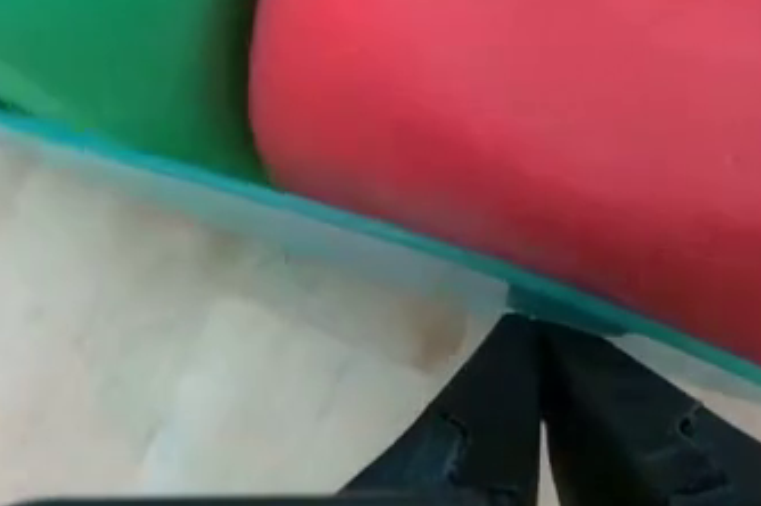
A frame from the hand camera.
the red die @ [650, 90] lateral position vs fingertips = Right by 0.008 meters.
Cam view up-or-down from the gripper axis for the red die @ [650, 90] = Up.
